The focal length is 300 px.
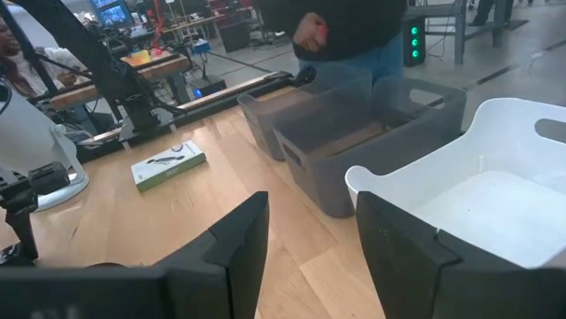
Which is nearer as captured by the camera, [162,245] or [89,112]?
[162,245]

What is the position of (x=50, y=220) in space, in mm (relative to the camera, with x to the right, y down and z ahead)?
(-360, 95, 473)

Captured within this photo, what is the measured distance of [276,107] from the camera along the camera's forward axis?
50.8cm

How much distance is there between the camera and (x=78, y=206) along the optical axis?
48.9cm

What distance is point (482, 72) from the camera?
2.47 metres

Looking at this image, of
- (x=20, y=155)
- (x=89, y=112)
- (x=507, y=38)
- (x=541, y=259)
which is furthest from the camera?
(x=507, y=38)

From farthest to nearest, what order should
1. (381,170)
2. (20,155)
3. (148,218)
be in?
(20,155) > (148,218) > (381,170)

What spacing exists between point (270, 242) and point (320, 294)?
84mm

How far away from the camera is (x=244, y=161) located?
1.569ft

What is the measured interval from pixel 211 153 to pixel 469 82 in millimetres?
2500

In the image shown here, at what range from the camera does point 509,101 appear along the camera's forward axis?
27.3cm

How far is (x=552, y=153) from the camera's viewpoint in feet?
0.86

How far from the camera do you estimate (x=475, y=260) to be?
2.34 inches

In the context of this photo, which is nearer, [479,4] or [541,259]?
[541,259]

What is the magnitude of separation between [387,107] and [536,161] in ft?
0.66

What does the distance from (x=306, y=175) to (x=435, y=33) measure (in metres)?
3.54

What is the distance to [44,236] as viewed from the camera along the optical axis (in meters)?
0.44

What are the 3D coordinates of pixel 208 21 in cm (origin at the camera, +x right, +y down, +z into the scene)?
(-91.3, -169.6, 372.6)

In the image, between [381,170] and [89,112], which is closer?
[381,170]

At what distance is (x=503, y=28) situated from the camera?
126.55 inches

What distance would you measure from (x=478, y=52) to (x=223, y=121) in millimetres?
3133

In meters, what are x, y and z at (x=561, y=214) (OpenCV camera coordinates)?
(0.229, 0.045, 0.242)

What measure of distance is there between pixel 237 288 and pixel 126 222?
1.326ft
